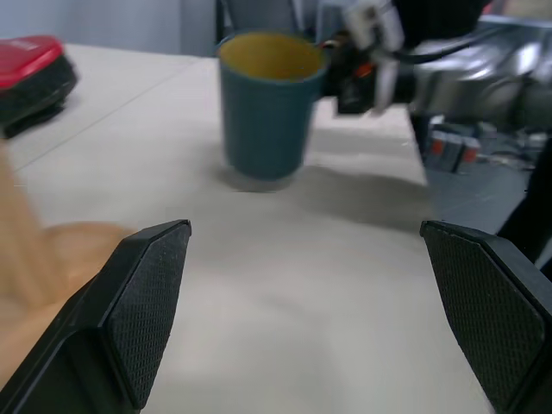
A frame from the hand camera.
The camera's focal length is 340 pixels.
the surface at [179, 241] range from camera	93 mm
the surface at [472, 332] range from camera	75 mm
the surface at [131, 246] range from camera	74 mm
